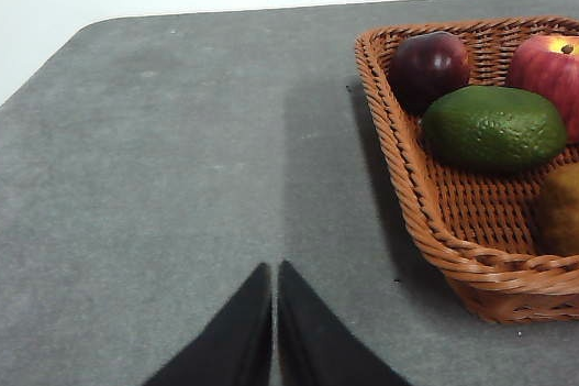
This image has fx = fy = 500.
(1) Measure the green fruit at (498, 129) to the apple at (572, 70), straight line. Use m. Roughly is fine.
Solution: 0.07
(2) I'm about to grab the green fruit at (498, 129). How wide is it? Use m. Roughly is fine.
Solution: 0.05
